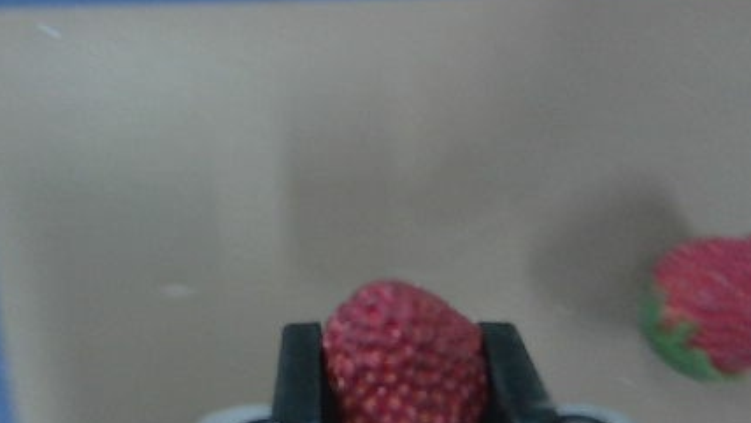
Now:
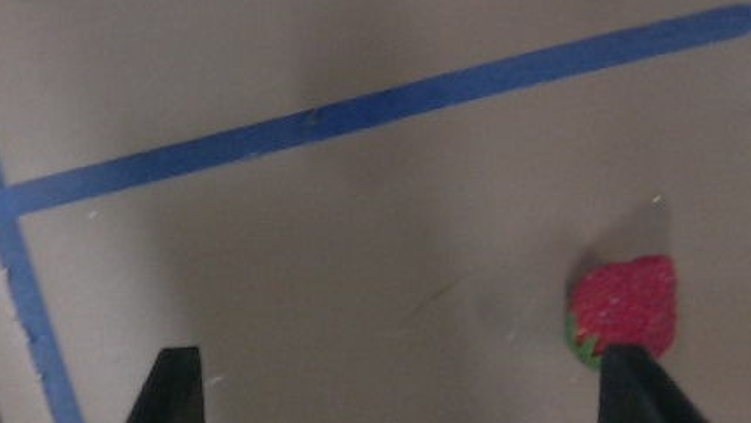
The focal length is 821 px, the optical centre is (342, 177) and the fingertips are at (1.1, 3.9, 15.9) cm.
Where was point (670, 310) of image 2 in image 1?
out of view
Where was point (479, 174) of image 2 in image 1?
[566, 89]
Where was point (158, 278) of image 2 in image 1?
[126, 137]
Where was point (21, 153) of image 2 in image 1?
out of view
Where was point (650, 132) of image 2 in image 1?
out of view
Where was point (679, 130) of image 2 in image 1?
out of view
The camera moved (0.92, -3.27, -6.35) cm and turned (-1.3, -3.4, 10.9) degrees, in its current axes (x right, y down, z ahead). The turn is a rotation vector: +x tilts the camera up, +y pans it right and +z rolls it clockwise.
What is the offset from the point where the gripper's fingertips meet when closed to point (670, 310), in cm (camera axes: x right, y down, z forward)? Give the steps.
Same point in image 1: out of view, so can't triangulate
Depth ≈ 23.6 cm
Right of the camera = (x − centre x) × depth ÷ focal length = (670 − 342) × 23.6 ÷ 821 = 9.4 cm
Down from the camera = (y − centre y) × depth ÷ focal length = (310 − 177) × 23.6 ÷ 821 = 3.8 cm
From the fingertips = (right, down, depth) − fingertips = (9.4, 3.8, 23.6) − (1.1, 3.9, 15.9) = (8.3, -0.1, 7.7) cm
Would closing now pinch that exact spot? no
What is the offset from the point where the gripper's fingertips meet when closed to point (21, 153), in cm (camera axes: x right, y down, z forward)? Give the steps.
Same point in image 1: out of view, so can't triangulate
Depth ≈ 24.8 cm
Right of the camera = (x − centre x) × depth ÷ focal length = (21 − 342) × 24.8 ÷ 821 = -9.7 cm
Down from the camera = (y − centre y) × depth ÷ focal length = (153 − 177) × 24.8 ÷ 821 = -0.7 cm
From the fingertips = (right, down, depth) − fingertips = (-9.7, -0.7, 24.8) − (1.1, 3.9, 15.9) = (-10.8, -4.6, 8.9) cm
Would closing now pinch that exact spot? no
